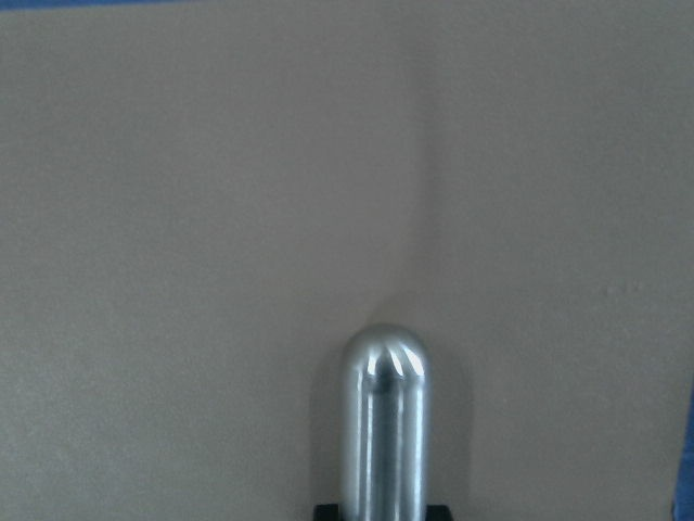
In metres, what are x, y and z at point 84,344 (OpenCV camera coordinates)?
(-0.077, 0.024, 0.147)

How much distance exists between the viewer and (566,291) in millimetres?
141

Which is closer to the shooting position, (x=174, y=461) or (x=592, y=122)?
(x=592, y=122)

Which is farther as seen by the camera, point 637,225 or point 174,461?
point 174,461

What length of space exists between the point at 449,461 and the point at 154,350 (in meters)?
0.095

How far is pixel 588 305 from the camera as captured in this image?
142mm

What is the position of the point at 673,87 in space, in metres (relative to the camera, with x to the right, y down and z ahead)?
(0.082, -0.044, 0.127)

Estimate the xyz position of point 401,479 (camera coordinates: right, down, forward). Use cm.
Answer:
(1.5, 6.0, 14.1)

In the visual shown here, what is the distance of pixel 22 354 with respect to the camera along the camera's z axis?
0.486 ft

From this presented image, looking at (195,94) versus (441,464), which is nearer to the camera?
(195,94)

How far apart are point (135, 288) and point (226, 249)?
0.095 ft

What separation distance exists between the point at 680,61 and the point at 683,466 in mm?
119

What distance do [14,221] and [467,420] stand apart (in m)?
0.141

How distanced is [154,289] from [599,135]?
0.127 metres

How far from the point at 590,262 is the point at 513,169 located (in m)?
0.034

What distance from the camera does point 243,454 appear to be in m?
0.156

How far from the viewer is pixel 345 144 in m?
0.131

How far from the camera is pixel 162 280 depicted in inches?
5.58

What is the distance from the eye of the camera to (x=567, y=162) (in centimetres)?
13.2

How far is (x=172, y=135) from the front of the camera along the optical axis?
0.431ft

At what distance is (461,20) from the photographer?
12.3 cm
